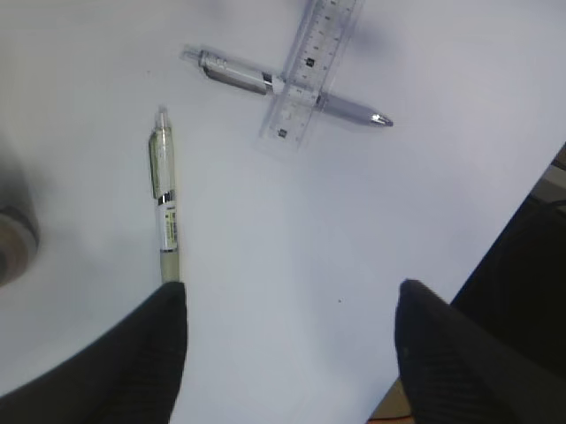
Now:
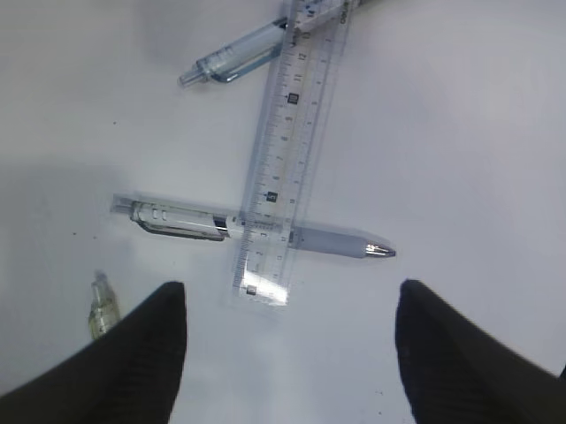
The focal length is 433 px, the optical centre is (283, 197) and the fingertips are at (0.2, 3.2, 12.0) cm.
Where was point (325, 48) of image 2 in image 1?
out of view
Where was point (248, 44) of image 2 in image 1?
out of view
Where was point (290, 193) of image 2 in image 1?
[324, 62]
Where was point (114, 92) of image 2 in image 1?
out of view
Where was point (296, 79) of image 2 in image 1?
out of view
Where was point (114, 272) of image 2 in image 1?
[175, 107]
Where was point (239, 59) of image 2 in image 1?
out of view
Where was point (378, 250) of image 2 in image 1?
[381, 119]
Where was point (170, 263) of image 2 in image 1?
[219, 106]
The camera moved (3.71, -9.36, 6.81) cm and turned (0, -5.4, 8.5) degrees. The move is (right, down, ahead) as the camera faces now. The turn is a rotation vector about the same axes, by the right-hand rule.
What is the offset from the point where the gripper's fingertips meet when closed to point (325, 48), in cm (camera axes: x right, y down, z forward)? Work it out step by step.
Match in image 1: out of view, so can't triangulate
Depth: about 21.0 cm
Right of the camera = (x - centre x) * depth / focal length = (325 - 283) * 21.0 / 433 = 2.0 cm
Down from the camera = (y - centre y) * depth / focal length = (48 - 197) * 21.0 / 433 = -7.2 cm
Offset = (right, down, depth) - fingertips = (2.0, -7.2, 21.0) - (0.2, 3.2, 12.0) = (1.8, -10.4, 9.0) cm
Between the fingers? no
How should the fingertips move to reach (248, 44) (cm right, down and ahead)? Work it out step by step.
Match in image 1: out of view, so can't triangulate
Depth: about 21.2 cm
Right of the camera = (x - centre x) * depth / focal length = (248 - 283) * 21.2 / 433 = -1.7 cm
Down from the camera = (y - centre y) * depth / focal length = (44 - 197) * 21.2 / 433 = -7.5 cm
Offset = (right, down, depth) - fingertips = (-1.7, -7.5, 21.2) - (0.2, 3.2, 12.0) = (-1.9, -10.7, 9.2) cm
Between the fingers? no
